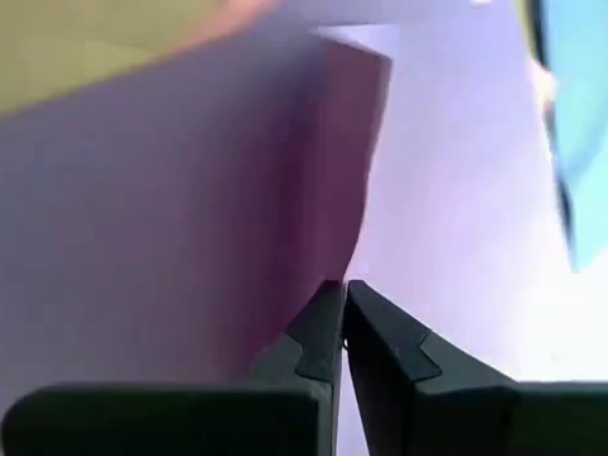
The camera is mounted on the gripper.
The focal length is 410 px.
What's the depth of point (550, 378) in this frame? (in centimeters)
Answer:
around 30.4 centimetres
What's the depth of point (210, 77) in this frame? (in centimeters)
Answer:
around 15.2 centimetres
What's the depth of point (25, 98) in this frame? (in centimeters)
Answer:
around 11.8 centimetres
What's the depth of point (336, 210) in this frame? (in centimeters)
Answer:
around 18.4 centimetres
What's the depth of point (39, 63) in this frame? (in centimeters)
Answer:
around 12.1 centimetres
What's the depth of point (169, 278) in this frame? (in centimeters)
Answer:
around 14.1 centimetres
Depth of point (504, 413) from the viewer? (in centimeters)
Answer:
around 3.7 centimetres
